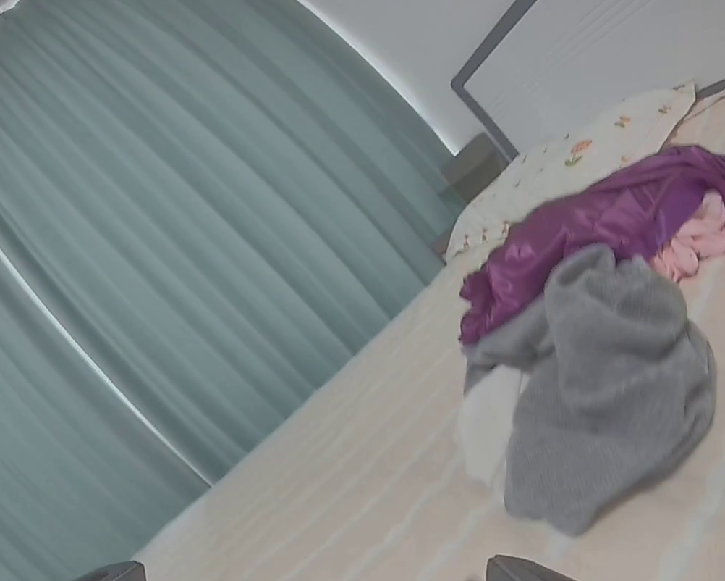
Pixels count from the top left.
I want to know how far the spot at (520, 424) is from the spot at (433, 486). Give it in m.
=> 0.13 meters
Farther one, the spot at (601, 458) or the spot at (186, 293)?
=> the spot at (186, 293)
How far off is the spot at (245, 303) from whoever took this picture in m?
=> 1.37 meters
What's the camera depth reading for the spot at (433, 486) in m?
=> 0.34 meters
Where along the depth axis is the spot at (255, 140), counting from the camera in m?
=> 1.44 meters
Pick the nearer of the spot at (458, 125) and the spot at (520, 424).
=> the spot at (520, 424)
